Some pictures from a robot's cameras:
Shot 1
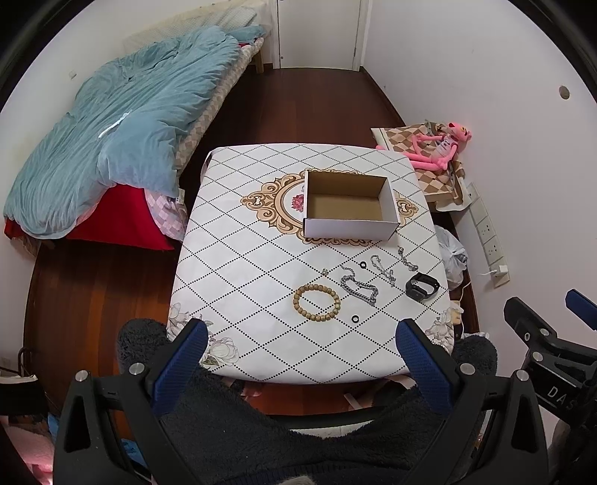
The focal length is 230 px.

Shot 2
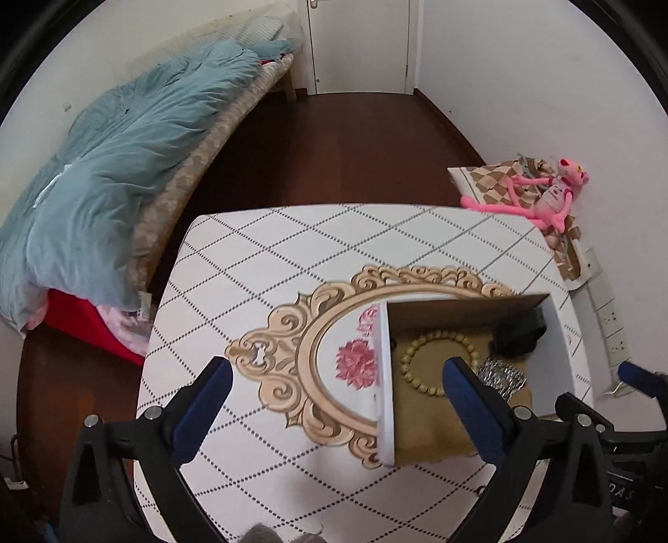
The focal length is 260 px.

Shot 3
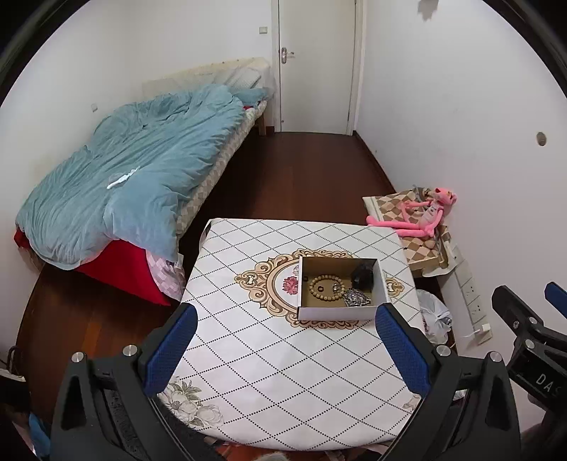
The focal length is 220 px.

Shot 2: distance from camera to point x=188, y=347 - 0.249 m
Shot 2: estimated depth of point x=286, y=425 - 0.209 m
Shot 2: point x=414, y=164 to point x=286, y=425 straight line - 1.275 m
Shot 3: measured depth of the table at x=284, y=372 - 0.361 m
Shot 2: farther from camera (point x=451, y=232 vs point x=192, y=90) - point x=192, y=90
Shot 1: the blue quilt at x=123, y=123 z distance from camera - 0.423 m
